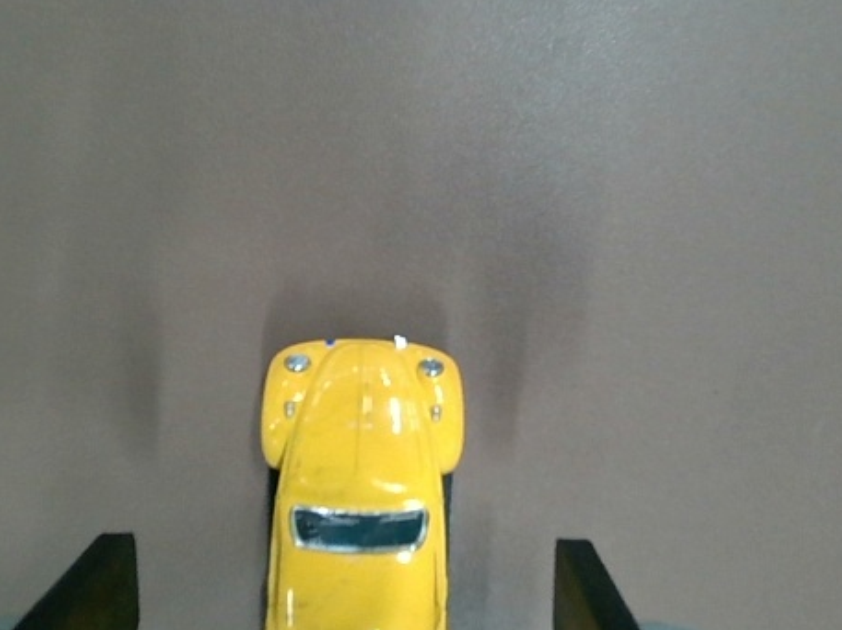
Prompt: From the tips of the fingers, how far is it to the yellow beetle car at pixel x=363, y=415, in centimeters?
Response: Approx. 3.5 centimeters.

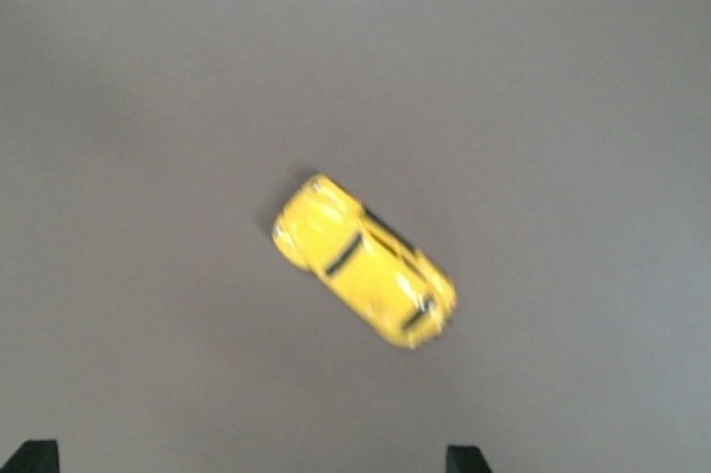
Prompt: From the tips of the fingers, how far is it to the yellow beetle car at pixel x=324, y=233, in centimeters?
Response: Approx. 18.3 centimeters.

